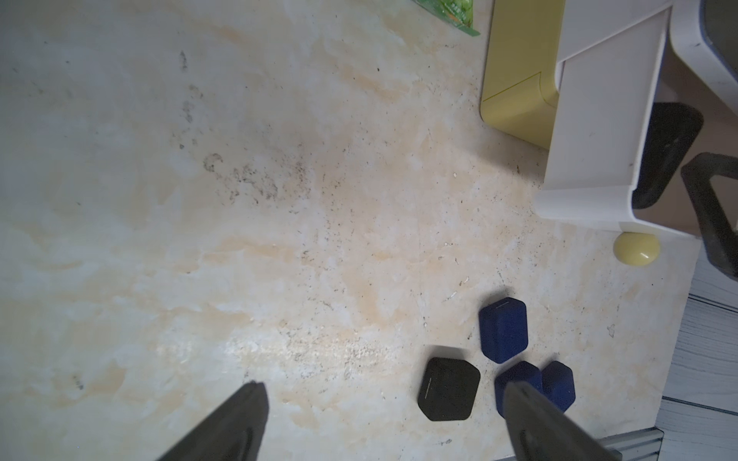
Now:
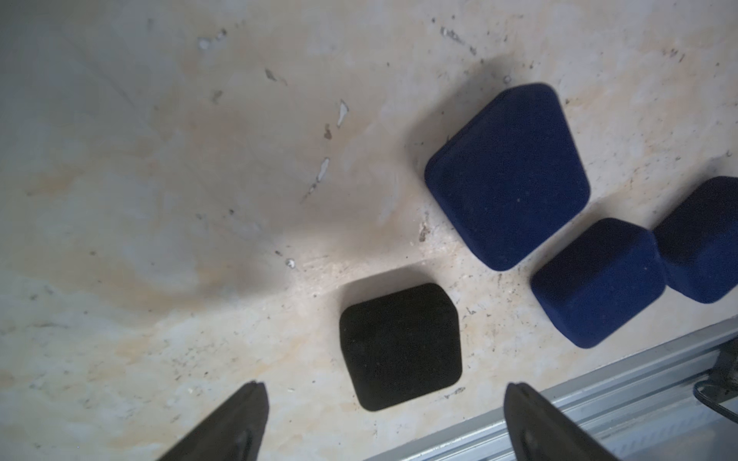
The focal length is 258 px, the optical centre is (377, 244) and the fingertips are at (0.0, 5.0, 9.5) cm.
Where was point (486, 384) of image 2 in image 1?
[460, 442]
